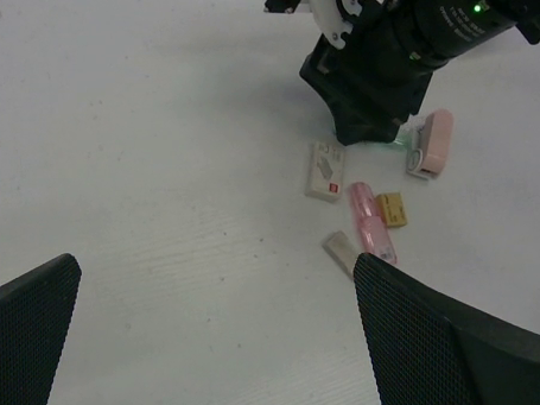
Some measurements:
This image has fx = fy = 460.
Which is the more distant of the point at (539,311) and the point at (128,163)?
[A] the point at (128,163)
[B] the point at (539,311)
B
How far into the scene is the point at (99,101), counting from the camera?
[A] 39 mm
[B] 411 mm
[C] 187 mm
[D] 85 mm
B
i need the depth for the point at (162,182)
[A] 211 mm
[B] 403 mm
B
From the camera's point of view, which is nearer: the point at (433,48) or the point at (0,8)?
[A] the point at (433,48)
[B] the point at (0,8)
A
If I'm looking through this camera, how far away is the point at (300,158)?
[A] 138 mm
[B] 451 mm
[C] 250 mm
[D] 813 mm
B
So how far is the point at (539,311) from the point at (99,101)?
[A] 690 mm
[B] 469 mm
B
